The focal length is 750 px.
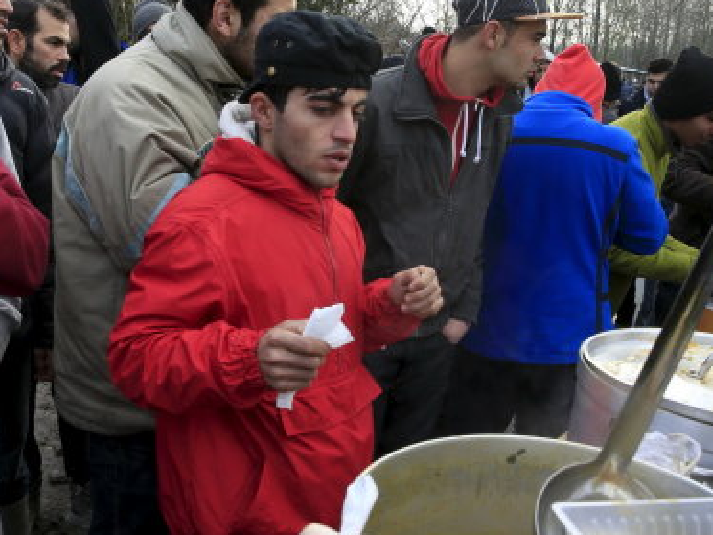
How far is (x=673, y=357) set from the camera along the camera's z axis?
122 centimetres

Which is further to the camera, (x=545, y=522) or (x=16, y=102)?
(x=16, y=102)

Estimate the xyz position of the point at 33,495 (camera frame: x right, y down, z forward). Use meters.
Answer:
(-1.59, 1.12, 3.53)

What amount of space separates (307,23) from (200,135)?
0.60 meters

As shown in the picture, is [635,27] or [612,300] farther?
[635,27]

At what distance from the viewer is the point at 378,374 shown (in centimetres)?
317

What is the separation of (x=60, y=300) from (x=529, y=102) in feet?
7.98

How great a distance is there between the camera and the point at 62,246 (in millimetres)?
2363

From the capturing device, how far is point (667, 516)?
1221mm

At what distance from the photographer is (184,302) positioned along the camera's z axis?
1723 mm

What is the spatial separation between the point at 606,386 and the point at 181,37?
1680 mm

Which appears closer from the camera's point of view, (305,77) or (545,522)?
(545,522)

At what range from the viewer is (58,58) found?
159 inches

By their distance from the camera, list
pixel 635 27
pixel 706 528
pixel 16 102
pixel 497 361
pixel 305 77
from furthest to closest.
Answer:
pixel 635 27, pixel 497 361, pixel 16 102, pixel 305 77, pixel 706 528

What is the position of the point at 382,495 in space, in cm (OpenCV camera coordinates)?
(5, 42, 138)

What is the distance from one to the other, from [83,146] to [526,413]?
2.50 meters

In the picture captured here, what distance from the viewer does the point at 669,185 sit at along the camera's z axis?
494cm

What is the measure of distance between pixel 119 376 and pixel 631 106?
43.2 feet

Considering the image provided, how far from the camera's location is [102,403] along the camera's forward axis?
2295 mm

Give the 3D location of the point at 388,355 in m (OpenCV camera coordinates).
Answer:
(0.13, 0.37, 3.15)

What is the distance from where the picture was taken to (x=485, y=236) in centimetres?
368

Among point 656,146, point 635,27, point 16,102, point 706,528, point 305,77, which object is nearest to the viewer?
point 706,528

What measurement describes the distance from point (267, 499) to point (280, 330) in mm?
435
